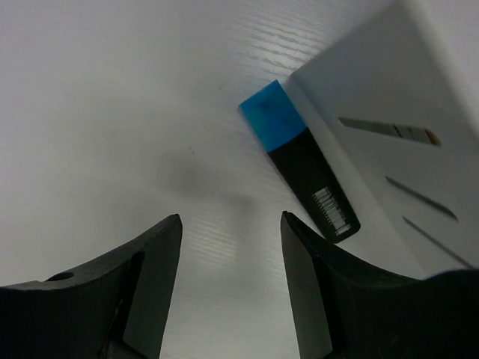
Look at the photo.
Taken left-right from the claw, the blue-capped highlighter is located 32 mm right.
In the gripper's forward direction, the gap from the tips to the blue-capped highlighter measures 41 mm.
